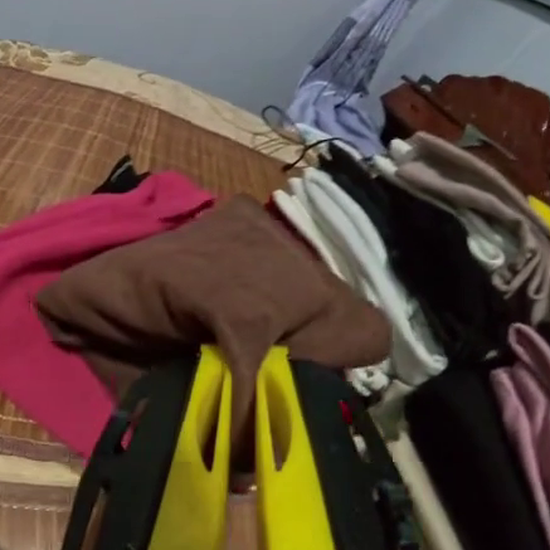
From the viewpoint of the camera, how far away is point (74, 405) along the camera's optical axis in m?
0.261

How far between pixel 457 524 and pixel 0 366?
472 millimetres

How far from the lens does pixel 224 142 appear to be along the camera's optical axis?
0.849 m

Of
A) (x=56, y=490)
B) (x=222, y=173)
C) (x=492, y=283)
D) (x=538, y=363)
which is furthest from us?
(x=222, y=173)

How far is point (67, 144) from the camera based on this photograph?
1.824 ft

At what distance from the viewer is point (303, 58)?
1.546 m

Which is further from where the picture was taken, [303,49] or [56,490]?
[303,49]

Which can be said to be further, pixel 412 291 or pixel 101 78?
pixel 101 78

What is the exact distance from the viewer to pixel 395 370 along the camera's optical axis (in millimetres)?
425

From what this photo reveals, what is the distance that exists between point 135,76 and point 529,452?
1.164 metres

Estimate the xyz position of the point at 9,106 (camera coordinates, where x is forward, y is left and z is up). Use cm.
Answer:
(55.9, 51.4, 37.3)

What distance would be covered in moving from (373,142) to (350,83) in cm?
38.9

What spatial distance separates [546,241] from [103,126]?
2.514 ft

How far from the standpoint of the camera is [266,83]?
160.0cm

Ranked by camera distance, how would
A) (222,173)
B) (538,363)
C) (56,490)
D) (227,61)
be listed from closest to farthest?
(56,490) < (538,363) < (222,173) < (227,61)

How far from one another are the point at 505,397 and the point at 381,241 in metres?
0.250

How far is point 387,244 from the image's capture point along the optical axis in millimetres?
473

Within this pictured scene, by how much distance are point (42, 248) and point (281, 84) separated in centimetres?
161.6

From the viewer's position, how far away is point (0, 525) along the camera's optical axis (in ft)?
0.586

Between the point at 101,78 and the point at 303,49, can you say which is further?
the point at 303,49

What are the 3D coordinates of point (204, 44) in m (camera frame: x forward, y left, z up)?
(1.404, 0.278, 1.034)

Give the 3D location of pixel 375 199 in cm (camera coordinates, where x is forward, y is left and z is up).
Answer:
(51.0, -14.6, 11.2)

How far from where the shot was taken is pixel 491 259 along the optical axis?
392mm
